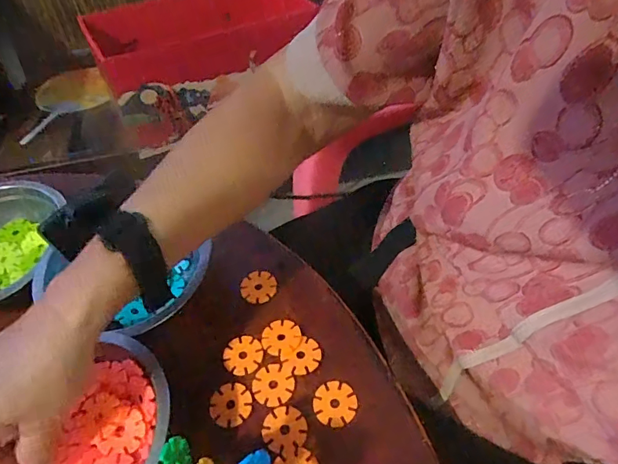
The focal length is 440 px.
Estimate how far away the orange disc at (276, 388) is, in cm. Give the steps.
Edge pixels: (273, 363), (273, 407)
Actual span ≈ 3.4 cm
Span in the image = 407 − 363 = 44 px
Depth = focal length × actual span / span in the image = 440 × 3.4 / 44 = 34.0 cm
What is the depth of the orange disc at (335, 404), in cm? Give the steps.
Edge pixels: (335, 380), (335, 428)
Actual span ≈ 3.5 cm
Span in the image = 428 − 380 = 48 px
Depth = focal length × actual span / span in the image = 440 × 3.5 / 48 = 32.1 cm
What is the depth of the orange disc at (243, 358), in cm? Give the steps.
Edge pixels: (222, 356), (263, 355)
Actual span ≈ 3.3 cm
Span in the image = √((263 − 222)² + (356 − 355)²) = 41 px
Depth = focal length × actual span / span in the image = 440 × 3.3 / 41 = 35.4 cm
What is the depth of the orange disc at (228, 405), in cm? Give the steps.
Edge pixels: (231, 382), (231, 428)
Actual span ≈ 3.4 cm
Span in the image = 428 − 382 = 46 px
Depth = focal length × actual span / span in the image = 440 × 3.4 / 46 = 32.5 cm
